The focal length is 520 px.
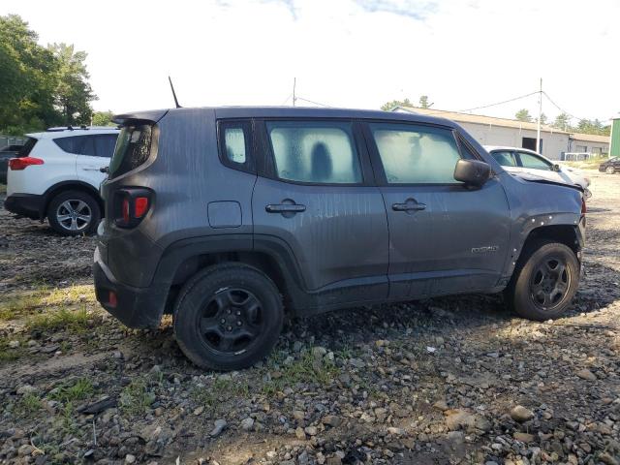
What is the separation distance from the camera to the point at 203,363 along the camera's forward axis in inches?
134

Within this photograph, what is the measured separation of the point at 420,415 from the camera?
300cm

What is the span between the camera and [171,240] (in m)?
3.21

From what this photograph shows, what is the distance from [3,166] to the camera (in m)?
17.2

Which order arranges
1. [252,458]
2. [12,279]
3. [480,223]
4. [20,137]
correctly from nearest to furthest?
[252,458] < [480,223] < [12,279] < [20,137]

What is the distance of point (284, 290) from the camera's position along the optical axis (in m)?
3.62

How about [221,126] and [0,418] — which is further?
[221,126]

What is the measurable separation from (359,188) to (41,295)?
3.47m

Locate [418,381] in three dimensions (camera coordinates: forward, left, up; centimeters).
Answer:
(341, -71, -98)

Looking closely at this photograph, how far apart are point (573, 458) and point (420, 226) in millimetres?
1798

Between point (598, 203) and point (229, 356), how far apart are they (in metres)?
14.6

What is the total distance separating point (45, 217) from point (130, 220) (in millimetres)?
6046

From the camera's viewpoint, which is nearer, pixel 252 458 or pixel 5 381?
pixel 252 458

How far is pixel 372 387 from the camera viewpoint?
3297 millimetres

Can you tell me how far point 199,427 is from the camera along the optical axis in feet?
9.35

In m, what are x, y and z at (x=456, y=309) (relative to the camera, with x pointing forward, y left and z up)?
(4.81, -1.36, -0.71)

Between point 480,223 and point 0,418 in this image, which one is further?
point 480,223

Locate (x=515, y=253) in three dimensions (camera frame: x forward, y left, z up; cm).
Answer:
(429, -170, -17)

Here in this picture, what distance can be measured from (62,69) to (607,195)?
154ft

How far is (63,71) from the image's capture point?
48.3 meters

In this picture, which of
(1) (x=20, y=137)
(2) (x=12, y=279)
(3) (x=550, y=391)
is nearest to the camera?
(3) (x=550, y=391)

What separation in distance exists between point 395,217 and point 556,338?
1.67 meters

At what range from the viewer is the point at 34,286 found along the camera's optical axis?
5.52 metres
